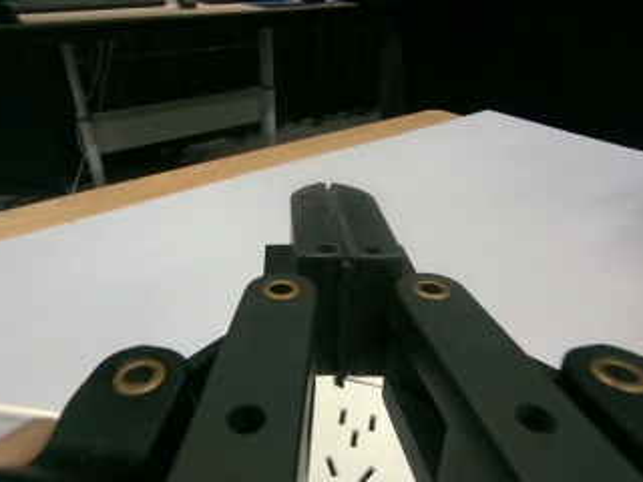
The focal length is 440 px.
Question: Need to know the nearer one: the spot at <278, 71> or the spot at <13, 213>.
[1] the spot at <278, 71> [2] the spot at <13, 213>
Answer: 2

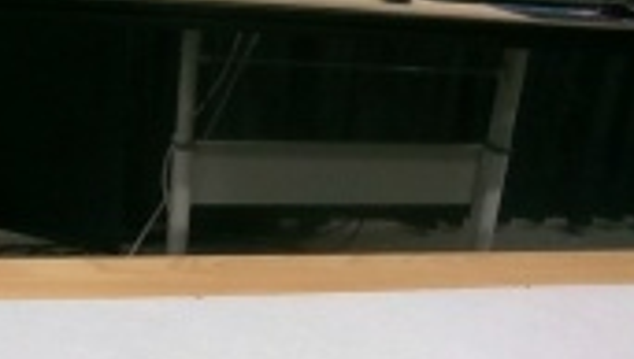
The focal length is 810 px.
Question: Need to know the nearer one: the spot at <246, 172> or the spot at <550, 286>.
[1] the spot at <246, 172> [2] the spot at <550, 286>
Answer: 2

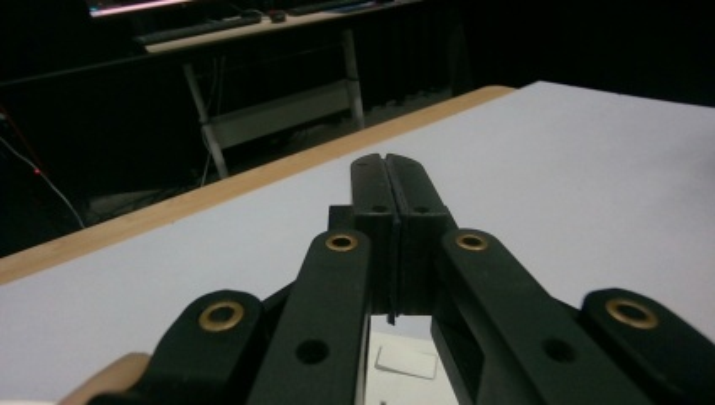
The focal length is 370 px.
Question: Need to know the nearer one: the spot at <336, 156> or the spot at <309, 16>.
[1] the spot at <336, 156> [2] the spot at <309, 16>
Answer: 1

